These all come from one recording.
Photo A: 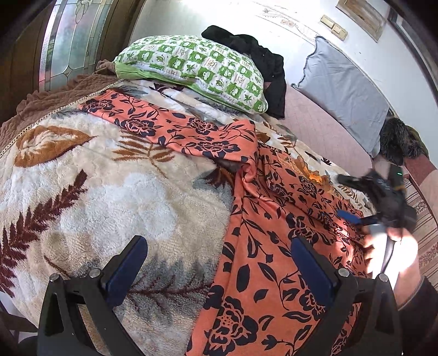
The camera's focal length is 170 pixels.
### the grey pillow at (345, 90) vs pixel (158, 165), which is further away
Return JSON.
{"answer": "grey pillow at (345, 90)"}

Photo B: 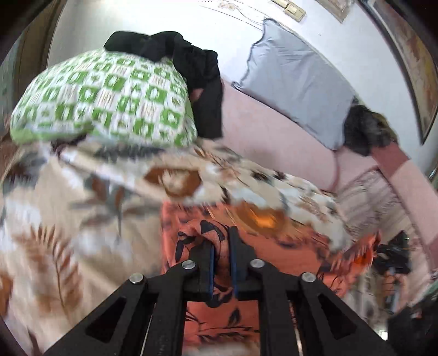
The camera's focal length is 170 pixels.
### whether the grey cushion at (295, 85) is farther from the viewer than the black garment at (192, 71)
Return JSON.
{"answer": true}

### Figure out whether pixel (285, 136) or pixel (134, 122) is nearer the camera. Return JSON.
{"answer": "pixel (134, 122)"}

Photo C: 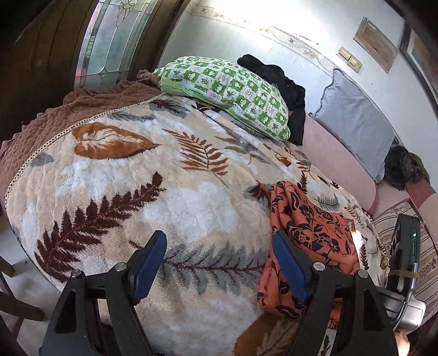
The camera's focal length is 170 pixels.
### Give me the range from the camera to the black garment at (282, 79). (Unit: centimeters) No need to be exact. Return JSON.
{"answer_cm": 60}

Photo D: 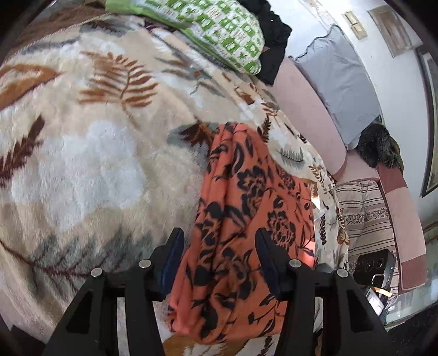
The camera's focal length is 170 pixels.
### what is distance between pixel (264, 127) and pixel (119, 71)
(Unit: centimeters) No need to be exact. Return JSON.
{"answer_cm": 37}

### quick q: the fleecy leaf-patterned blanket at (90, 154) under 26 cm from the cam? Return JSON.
{"answer": true}

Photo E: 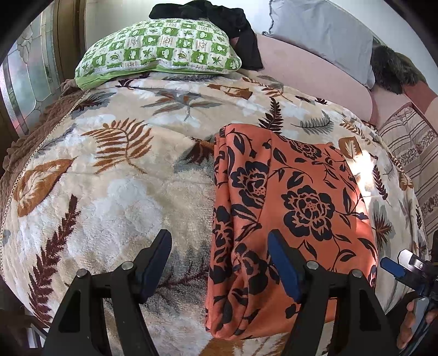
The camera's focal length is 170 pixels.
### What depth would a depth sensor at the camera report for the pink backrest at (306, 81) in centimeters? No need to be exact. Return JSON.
{"answer_cm": 49}

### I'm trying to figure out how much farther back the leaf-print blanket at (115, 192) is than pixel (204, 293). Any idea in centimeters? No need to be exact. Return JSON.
{"answer_cm": 3}

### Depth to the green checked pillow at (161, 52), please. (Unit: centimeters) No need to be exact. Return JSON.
{"answer_cm": 32}

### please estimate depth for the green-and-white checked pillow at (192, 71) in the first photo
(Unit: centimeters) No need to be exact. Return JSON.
{"answer_cm": 39}

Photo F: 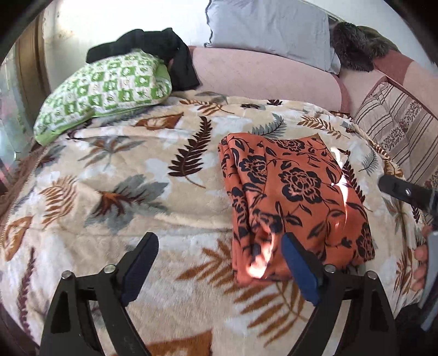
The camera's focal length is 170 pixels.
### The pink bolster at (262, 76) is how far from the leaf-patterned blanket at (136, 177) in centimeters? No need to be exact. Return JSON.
{"answer_cm": 54}

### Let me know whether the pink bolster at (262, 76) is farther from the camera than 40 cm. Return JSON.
{"answer": true}

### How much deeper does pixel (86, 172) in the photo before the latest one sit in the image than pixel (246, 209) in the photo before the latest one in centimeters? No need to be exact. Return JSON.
{"answer_cm": 4}

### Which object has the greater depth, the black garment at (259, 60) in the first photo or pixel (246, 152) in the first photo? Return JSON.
{"answer": "black garment at (259, 60) in the first photo"}

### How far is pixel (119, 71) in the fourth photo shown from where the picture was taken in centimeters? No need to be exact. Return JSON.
{"answer_cm": 17}

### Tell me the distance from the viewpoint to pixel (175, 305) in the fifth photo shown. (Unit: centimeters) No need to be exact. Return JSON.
{"answer_cm": 13}

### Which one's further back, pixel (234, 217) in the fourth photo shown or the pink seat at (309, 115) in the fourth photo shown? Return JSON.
{"answer": "pink seat at (309, 115) in the fourth photo shown"}

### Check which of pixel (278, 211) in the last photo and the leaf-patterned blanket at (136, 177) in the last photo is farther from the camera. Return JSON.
{"answer": "leaf-patterned blanket at (136, 177) in the last photo"}

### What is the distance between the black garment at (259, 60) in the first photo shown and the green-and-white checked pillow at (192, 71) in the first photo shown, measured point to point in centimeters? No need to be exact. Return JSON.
{"answer_cm": 31}

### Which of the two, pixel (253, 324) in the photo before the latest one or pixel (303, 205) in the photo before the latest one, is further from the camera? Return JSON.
{"answer": "pixel (303, 205) in the photo before the latest one"}

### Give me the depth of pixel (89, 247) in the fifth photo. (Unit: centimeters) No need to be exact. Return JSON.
{"answer_cm": 14}

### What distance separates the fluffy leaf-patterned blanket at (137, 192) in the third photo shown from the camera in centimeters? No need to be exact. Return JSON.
{"answer_cm": 20}

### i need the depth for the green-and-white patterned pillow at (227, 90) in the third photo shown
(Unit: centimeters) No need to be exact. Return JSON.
{"answer_cm": 48}

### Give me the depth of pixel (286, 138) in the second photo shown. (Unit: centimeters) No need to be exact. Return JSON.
{"answer_cm": 57}

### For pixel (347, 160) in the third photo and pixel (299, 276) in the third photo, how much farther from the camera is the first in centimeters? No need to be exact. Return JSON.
{"answer_cm": 60}

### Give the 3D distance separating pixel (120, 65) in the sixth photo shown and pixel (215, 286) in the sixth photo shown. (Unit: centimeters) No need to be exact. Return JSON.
{"answer_cm": 58}

